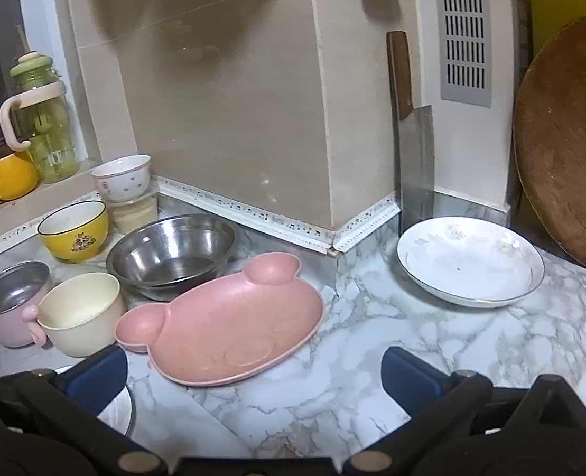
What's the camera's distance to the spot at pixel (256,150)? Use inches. Roughly 19.6 inches.
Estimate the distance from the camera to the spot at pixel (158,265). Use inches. Roughly 21.8 inches.
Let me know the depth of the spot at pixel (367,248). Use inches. Roughly 20.2 inches.
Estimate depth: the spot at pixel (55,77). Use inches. Roughly 23.4 inches.
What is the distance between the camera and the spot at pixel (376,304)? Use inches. Roughly 18.0 inches.
